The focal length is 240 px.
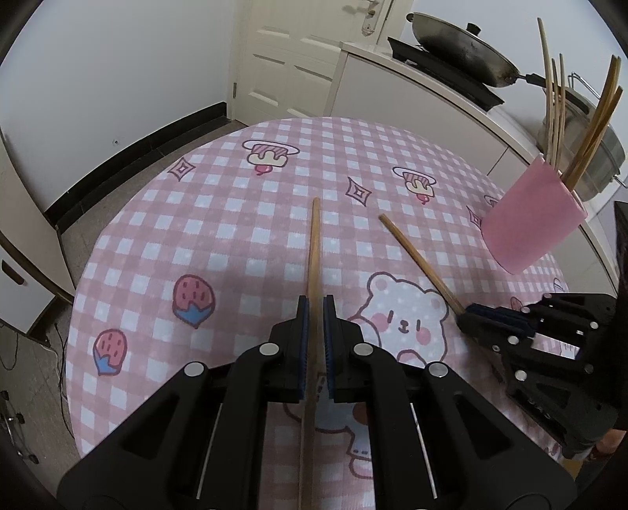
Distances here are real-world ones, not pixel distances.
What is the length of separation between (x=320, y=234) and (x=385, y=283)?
0.182ft

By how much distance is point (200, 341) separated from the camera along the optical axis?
11.0 centimetres

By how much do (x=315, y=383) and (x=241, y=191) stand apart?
141 millimetres

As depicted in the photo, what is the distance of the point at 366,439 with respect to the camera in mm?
97

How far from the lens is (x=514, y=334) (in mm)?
107

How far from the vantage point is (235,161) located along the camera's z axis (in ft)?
0.63

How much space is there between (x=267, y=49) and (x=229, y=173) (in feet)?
4.06

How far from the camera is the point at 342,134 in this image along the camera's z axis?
0.827 feet

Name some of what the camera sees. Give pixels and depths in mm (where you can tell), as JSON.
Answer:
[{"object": "pink checked tablecloth", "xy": [220, 220], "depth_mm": 156}, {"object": "pink holder", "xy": [530, 224]}]

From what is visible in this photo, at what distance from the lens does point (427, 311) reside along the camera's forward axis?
5.91 inches

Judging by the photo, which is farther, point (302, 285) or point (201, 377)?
point (302, 285)

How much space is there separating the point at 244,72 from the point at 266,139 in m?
1.33

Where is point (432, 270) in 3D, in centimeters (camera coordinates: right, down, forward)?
(8.8, 2.1, 16.8)

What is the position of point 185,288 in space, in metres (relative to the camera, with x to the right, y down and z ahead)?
(-0.076, 0.027, 0.124)

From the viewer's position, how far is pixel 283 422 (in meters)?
0.10

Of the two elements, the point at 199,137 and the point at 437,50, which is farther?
the point at 199,137

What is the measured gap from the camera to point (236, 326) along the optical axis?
12.1cm

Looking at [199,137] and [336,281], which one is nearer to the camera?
[336,281]
